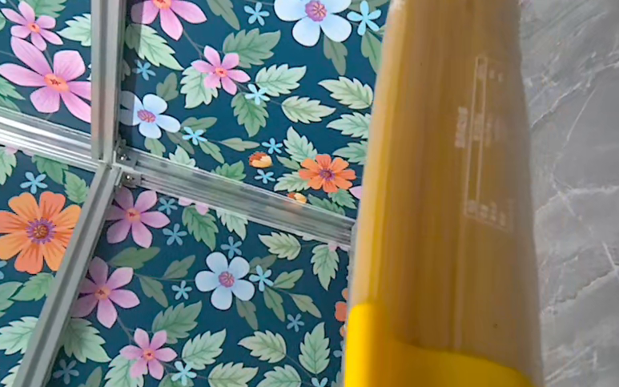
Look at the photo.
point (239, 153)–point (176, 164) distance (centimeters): 11.2
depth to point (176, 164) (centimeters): 87.6
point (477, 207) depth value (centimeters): 11.1
